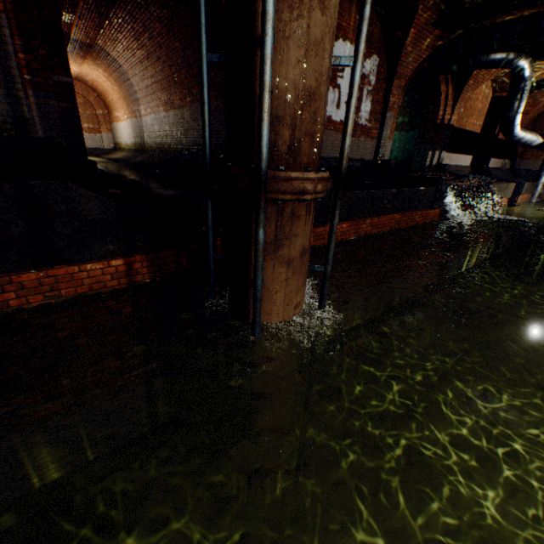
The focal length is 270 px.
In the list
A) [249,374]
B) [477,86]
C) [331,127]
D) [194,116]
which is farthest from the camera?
[477,86]

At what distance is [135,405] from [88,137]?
913 inches

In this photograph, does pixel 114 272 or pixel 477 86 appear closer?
pixel 114 272

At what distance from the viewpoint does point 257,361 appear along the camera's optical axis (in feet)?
10.4

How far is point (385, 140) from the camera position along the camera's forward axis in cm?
976

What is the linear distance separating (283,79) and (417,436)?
301 inches

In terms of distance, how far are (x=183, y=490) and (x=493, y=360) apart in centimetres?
1006

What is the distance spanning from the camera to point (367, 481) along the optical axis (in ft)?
17.8

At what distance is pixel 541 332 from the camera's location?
35.4 ft

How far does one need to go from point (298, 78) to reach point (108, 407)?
17.5 feet

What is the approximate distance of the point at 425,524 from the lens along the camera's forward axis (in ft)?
16.0

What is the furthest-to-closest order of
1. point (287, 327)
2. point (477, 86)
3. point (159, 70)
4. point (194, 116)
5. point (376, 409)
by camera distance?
point (477, 86) > point (159, 70) > point (194, 116) > point (376, 409) > point (287, 327)

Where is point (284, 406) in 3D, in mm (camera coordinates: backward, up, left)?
(-4039, -2001, -183)

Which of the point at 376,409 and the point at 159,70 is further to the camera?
the point at 159,70

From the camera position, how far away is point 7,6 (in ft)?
12.4

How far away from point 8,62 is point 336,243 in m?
6.39

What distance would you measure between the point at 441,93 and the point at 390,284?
8.57m

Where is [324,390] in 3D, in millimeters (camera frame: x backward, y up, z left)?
(-6953, -3031, -1336)

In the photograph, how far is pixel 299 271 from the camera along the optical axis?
10.5 ft

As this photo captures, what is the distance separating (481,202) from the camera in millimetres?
12148

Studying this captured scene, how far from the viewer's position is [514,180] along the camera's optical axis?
1678cm

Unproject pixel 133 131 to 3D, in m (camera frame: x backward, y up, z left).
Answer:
(-16.22, 8.39, 8.24)

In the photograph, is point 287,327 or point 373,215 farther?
point 373,215
